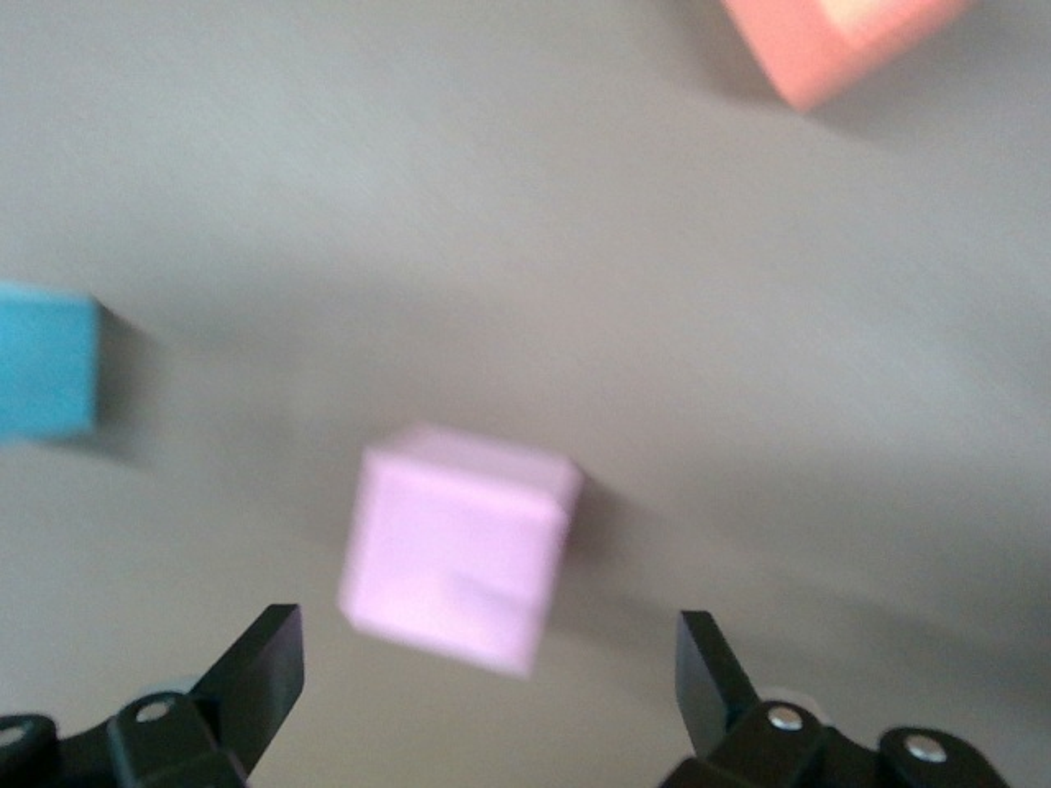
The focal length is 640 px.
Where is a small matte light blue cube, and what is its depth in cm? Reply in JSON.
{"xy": [50, 329], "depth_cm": 25.5}
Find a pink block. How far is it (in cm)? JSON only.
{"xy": [462, 516], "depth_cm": 19.8}
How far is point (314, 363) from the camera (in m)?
0.268
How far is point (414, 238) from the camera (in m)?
0.255
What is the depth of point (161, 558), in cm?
29.0
